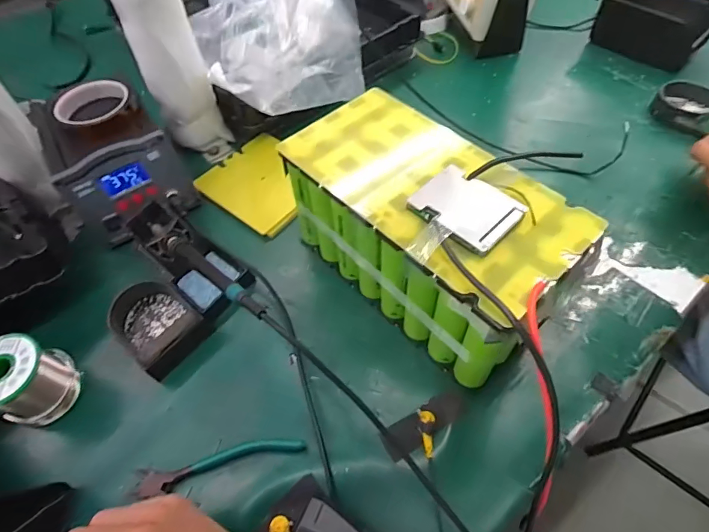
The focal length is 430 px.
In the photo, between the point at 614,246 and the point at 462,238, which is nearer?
the point at 462,238

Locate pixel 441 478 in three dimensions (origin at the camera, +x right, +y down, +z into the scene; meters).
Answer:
(0.075, 0.183, 0.372)

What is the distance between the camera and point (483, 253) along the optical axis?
33.0 centimetres

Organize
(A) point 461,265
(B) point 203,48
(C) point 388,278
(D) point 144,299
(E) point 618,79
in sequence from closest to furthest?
1. (A) point 461,265
2. (C) point 388,278
3. (D) point 144,299
4. (B) point 203,48
5. (E) point 618,79

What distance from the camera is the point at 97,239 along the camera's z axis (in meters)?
0.53

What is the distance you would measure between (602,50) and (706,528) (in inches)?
39.88

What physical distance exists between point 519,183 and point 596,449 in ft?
2.94

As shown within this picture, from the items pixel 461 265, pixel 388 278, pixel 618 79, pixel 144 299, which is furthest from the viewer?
pixel 618 79

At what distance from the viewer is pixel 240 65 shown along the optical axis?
0.55 meters

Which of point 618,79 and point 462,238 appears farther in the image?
point 618,79

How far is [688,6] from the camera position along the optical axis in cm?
66.6

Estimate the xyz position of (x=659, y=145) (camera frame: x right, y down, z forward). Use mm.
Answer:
(421, -165, 586)

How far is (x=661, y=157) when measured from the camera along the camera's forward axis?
0.58 m

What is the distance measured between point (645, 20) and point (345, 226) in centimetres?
62.6

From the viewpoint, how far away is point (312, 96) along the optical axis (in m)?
0.55

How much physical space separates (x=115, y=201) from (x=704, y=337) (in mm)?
846

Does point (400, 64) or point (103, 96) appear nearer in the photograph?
point (103, 96)

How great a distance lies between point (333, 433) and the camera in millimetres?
417

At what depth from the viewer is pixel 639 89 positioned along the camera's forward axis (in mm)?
658

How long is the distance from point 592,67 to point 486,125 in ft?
0.78

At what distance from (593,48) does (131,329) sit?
821 mm

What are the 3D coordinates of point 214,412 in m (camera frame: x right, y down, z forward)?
(-0.142, 0.149, 0.444)

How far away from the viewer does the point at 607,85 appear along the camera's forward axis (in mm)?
677
